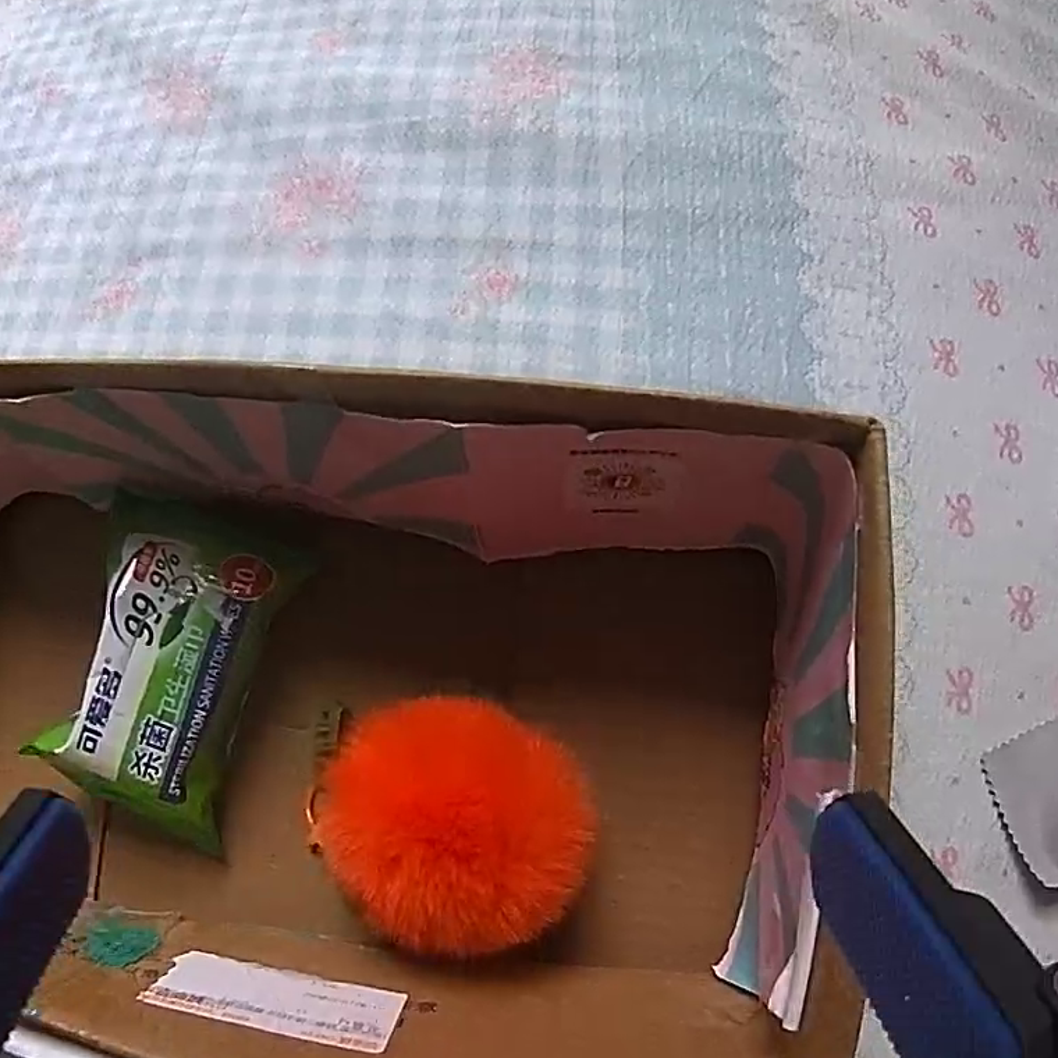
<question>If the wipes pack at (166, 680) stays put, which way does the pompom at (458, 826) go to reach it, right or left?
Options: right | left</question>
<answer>left</answer>
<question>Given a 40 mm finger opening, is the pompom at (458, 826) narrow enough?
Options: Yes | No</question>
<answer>No</answer>
